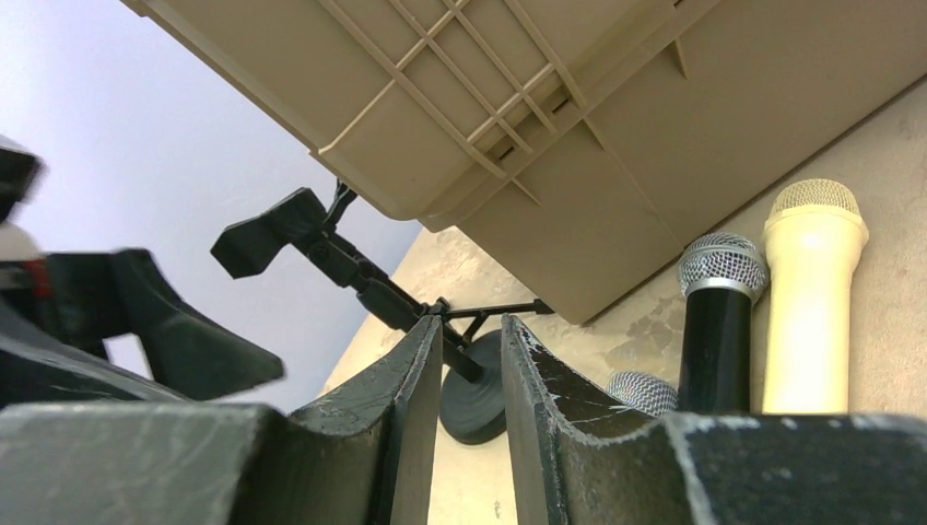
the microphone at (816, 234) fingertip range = 8.5 inches
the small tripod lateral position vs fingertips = 4.7 inches left
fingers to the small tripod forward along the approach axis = 6.6 inches
